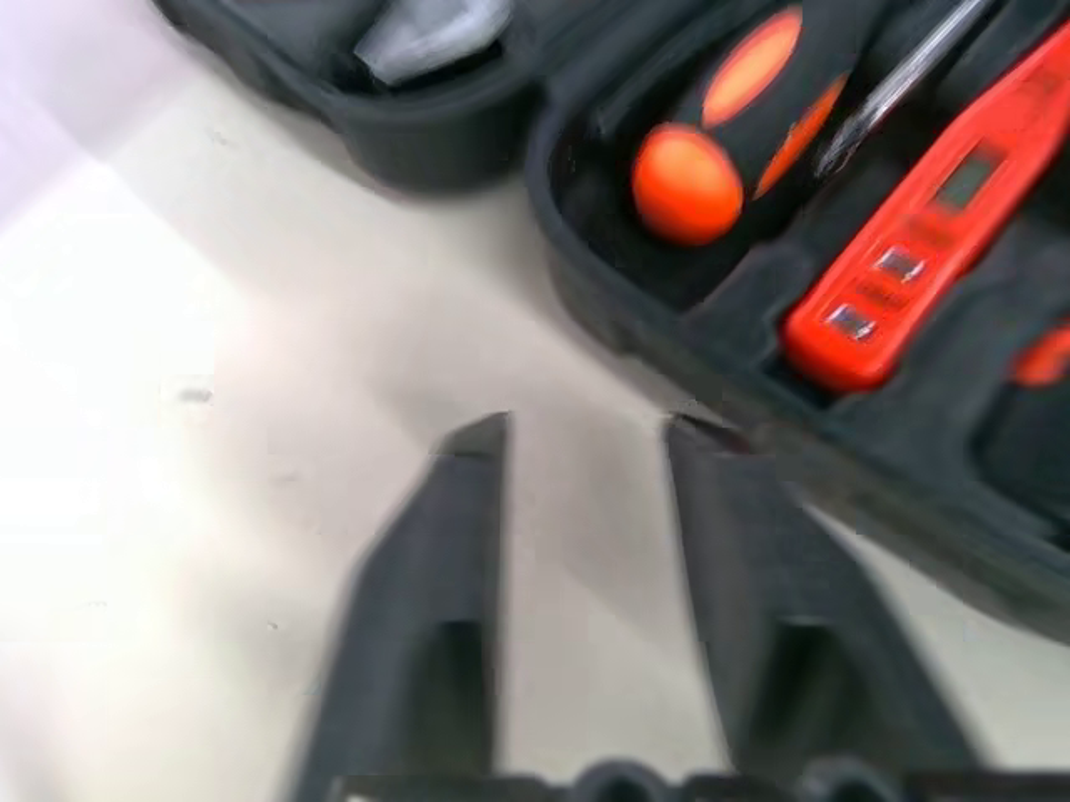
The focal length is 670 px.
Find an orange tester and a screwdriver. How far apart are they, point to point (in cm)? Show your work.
Orange tester: at (848, 335), depth ≈ 10.4 cm
Screwdriver: at (744, 124), depth ≈ 12.0 cm
Offset across the image ≈ 4.1 cm
Depth offset = 12.0 - 10.4 = 1.6 cm
Distance = √(offset across the image² + depth offset²) = √(4.1² + 1.6²) = 4.4 cm
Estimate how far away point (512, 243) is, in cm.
14.2
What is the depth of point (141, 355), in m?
0.142
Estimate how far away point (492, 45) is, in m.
0.141
